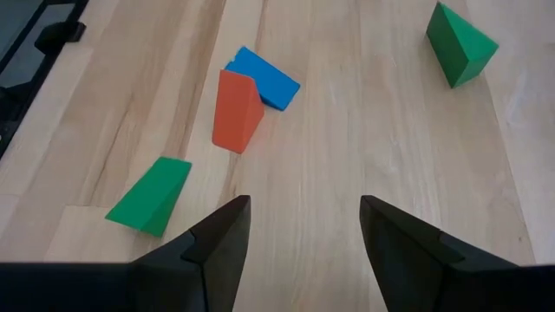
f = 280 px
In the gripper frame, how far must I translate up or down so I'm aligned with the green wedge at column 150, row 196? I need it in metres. 0.04 meters down
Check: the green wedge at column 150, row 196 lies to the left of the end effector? Yes
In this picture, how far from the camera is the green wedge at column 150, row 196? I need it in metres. Roughly 0.20 meters
